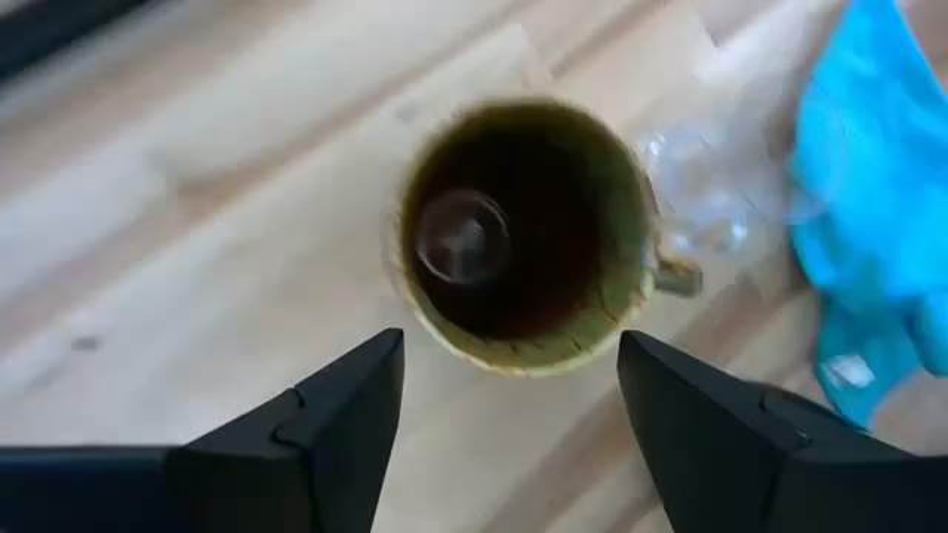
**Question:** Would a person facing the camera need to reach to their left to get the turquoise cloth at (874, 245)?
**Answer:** yes

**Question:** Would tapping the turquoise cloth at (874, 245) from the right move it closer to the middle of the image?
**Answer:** yes

